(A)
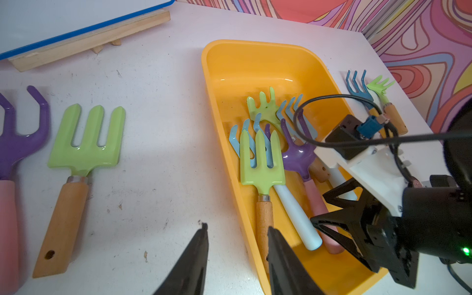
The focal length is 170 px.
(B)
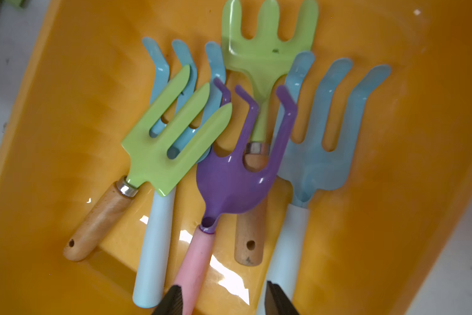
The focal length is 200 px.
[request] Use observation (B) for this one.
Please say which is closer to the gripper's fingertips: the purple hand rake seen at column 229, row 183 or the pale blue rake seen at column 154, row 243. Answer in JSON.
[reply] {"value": "purple hand rake"}
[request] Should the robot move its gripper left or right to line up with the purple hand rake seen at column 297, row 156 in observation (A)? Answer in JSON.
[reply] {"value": "right"}
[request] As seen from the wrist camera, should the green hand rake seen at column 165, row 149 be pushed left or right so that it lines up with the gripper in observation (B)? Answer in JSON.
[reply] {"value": "right"}
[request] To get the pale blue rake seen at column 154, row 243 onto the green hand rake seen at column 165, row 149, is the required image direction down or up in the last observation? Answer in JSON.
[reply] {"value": "up"}
